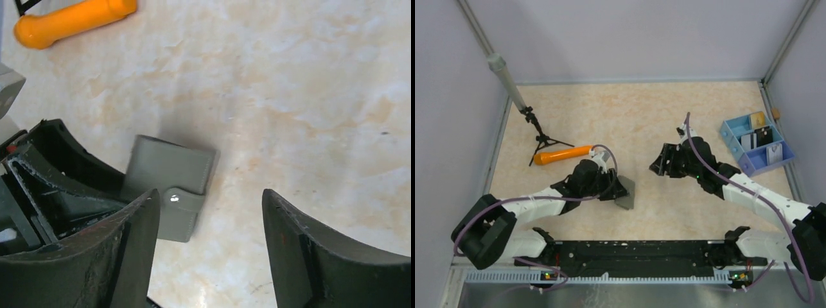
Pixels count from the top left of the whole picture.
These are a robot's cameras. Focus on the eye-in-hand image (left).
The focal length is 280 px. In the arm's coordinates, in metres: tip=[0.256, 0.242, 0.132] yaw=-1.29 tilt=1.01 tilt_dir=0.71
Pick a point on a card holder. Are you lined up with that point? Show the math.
Card holder: at (170, 169)
Spot straight below the gripper: (286, 180)
Error right in the image ≈ -0.099 m
Error up in the image ≈ 0.008 m
Image right, in the arm's axes = (cos(yaw), sin(yaw)) = (cos(-1.29), sin(-1.29)) = (0.277, -0.961)
Image up, in the arm's axes = (-sin(yaw), cos(yaw)) = (0.961, 0.277)
Move = error right * image right + error up * image up = -0.099 * (0.277, -0.961) + 0.008 * (0.961, 0.277) = (-0.020, 0.097) m
New position = tip + move = (0.256, 0.242) + (-0.020, 0.097) = (0.236, 0.339) m
Length of the move = sqrt((-0.020)^2 + 0.097^2) = 0.099 m
Lined up (within 0.02 m)? 0.099 >= 0.02, so no
